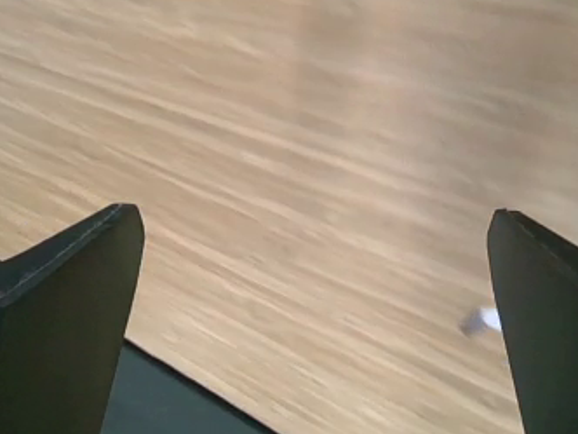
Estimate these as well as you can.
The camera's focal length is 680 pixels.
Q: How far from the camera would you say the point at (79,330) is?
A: 4.7 in, roughly.
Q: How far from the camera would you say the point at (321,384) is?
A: 11.4 in, roughly.
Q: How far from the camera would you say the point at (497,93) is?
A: 8.3 in, roughly.
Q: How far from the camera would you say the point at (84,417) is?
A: 4.9 in, roughly.
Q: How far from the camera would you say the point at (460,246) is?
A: 9.2 in, roughly.
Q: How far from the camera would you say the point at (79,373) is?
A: 4.7 in, roughly.
